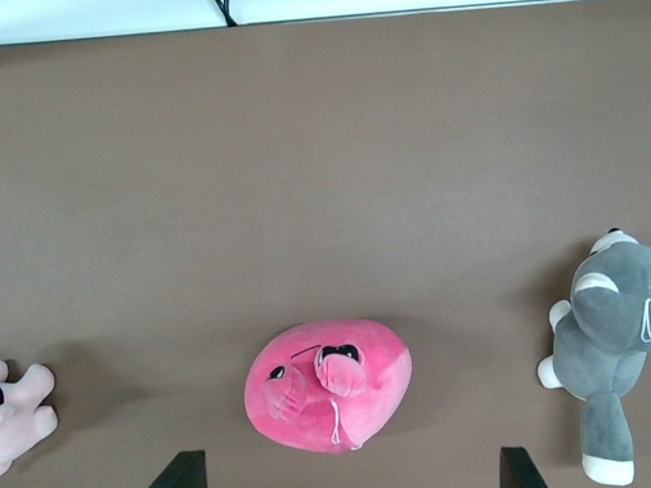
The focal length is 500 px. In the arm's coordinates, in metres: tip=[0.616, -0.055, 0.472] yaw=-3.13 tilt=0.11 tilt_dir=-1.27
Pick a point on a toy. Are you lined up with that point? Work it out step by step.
Toy: pixel (327, 383)
Where the gripper would land: (386, 317)
Error right in the picture ≈ -0.050 m
Error up in the picture ≈ -0.042 m
Picture right, in the arm's axes = (cos(yaw), sin(yaw)) = (cos(-3.13), sin(-3.13)) = (-1.000, -0.012)
Picture up, in the arm's axes = (-sin(yaw), cos(yaw)) = (0.012, -1.000)
Move = error right × picture right + error up × picture up = -0.050 × (-1.000, -0.012) + (-0.042) × (0.012, -1.000) = (0.049, 0.043) m
Target = tip + move = (0.616, -0.055) + (0.049, 0.043) = (0.665, -0.012) m
Distance to move = √(0.049² + 0.043²) = 0.065 m
Lined up (within 0.02 m)? 0.065 ≥ 0.02, so no
